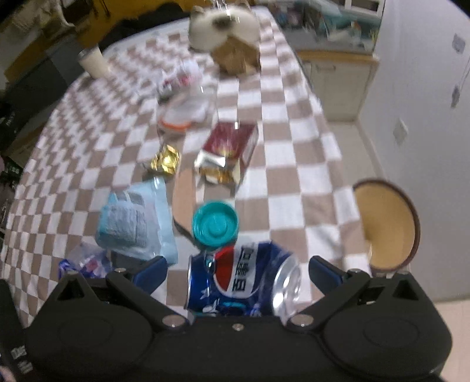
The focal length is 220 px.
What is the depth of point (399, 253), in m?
0.475
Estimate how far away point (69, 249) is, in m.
0.261
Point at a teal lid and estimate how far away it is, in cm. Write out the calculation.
Pixel: (216, 219)
Endpoints: (192, 224), (238, 224)
Span in pixels = 238 - 192 = 46 px
Physical span ≈ 5.1 cm
Distance from the camera = focal length · physical span / span in pixels = 220 · 5.1 / 46 = 24.4 cm
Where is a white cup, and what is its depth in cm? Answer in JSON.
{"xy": [92, 60], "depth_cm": 43.0}
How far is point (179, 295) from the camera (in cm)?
21.9
